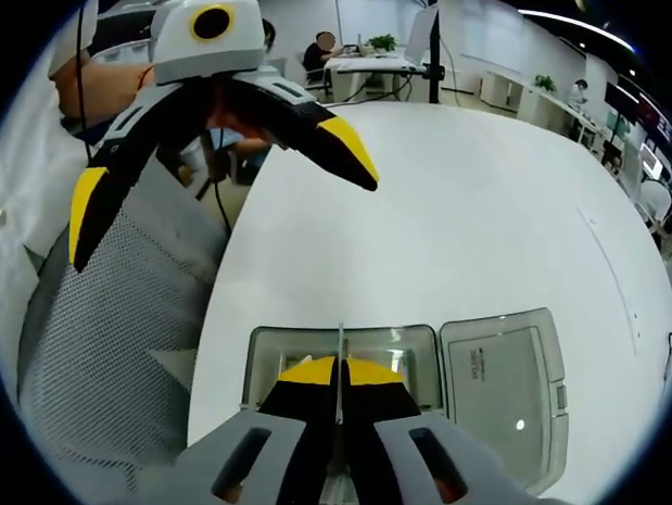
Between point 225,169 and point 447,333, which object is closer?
point 447,333

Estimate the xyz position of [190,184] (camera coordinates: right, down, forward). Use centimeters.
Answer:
(-120.5, -57.0, 156.8)

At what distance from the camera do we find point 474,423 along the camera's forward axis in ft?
0.314

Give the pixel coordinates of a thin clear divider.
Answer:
(340,343)

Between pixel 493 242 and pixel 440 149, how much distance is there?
21.3 centimetres

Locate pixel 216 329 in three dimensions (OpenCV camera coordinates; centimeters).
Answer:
(-11.2, 7.1, 18.5)

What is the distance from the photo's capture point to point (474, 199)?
0.256 meters

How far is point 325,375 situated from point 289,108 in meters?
0.141

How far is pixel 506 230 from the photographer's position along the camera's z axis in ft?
0.721

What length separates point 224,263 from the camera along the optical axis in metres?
0.233

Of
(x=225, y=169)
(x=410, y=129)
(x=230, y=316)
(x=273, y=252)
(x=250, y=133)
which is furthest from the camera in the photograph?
(x=225, y=169)

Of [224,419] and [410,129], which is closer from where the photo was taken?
[224,419]

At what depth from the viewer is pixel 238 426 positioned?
0.156ft

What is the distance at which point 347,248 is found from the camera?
228mm

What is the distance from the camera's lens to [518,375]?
0.357 feet

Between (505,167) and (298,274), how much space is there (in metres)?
0.385

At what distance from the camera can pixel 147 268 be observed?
0.174m
